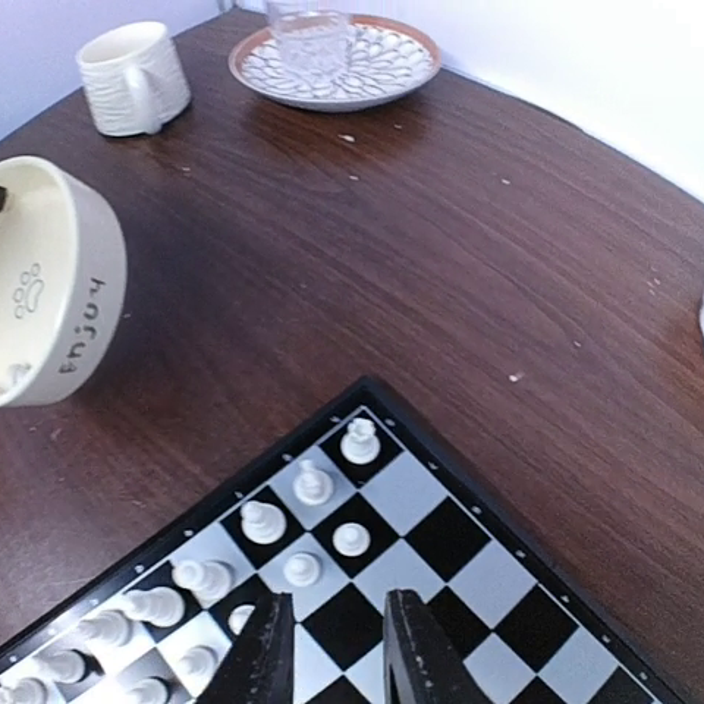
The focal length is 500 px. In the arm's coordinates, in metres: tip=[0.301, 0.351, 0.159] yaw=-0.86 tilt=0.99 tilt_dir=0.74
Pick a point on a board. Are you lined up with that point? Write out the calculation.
Board: at (534, 641)
Where the gripper would land, going straight down: (353, 624)
Gap right in the picture: about 0.086 m
Gap up in the picture: about -0.016 m
Picture right, in the arm's axes = (cos(yaw), sin(yaw)) = (cos(-0.86), sin(-0.86)) = (0.652, -0.758)
Picture up, in the arm's axes = (-sin(yaw), cos(yaw)) = (0.758, 0.652)
Move = gap right * picture right + gap up * picture up = 0.086 * (0.652, -0.758) + (-0.016) * (0.758, 0.652) = (0.044, -0.076) m
Goal = tip + move = (0.301, 0.351) + (0.044, -0.076) = (0.345, 0.275) m
Length of the move = sqrt(0.044^2 + (-0.076)^2) = 0.088 m
Lined up (within 0.02 m)? 0.088 >= 0.02, so no
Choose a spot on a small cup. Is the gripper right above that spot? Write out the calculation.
Small cup: at (137, 88)
Where the gripper would land, going straight down: (353, 624)
Gap right in the picture: about -0.169 m
Gap up in the picture: about 0.377 m
Picture right, in the arm's axes = (cos(yaw), sin(yaw)) = (cos(-0.86), sin(-0.86)) = (0.652, -0.758)
Picture up, in the arm's axes = (-sin(yaw), cos(yaw)) = (0.758, 0.652)
Move = gap right * picture right + gap up * picture up = -0.169 * (0.652, -0.758) + 0.377 * (0.758, 0.652) = (0.176, 0.374) m
Goal = tip + move = (0.301, 0.351) + (0.176, 0.374) = (0.477, 0.725) m
Length of the move = sqrt(0.176^2 + 0.374^2) = 0.413 m
Lined up (within 0.02 m)? 0.413 >= 0.02, so no
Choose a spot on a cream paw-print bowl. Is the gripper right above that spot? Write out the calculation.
Cream paw-print bowl: at (16, 304)
Where the gripper would land, going straight down: (353, 624)
Gap right in the picture: about -0.178 m
Gap up in the picture: about 0.144 m
Picture right, in the arm's axes = (cos(yaw), sin(yaw)) = (cos(-0.86), sin(-0.86)) = (0.652, -0.758)
Picture up, in the arm's axes = (-sin(yaw), cos(yaw)) = (0.758, 0.652)
Move = gap right * picture right + gap up * picture up = -0.178 * (0.652, -0.758) + 0.144 * (0.758, 0.652) = (-0.007, 0.229) m
Goal = tip + move = (0.301, 0.351) + (-0.007, 0.229) = (0.294, 0.580) m
Length of the move = sqrt((-0.007)^2 + 0.229^2) = 0.229 m
Lined up (within 0.02 m)? 0.229 >= 0.02, so no
